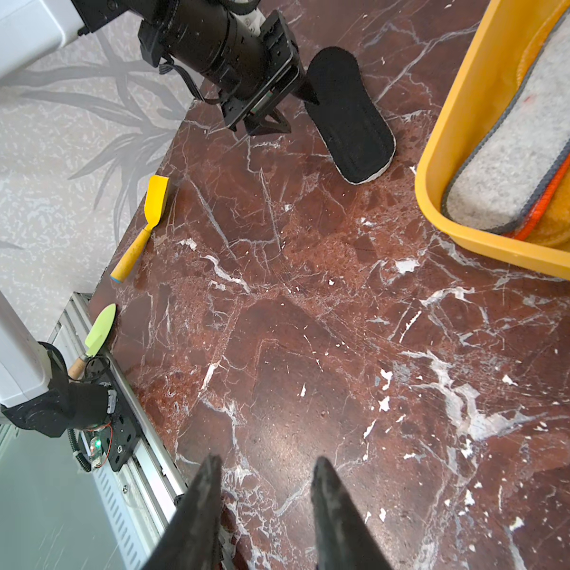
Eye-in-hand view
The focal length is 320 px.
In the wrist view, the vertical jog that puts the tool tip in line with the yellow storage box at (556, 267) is 1 cm up.
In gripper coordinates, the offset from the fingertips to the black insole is 11 cm to the right, 8 cm up and 37 cm forward.
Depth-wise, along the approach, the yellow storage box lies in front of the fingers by 12 cm.
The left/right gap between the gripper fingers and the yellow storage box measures 18 cm to the right.
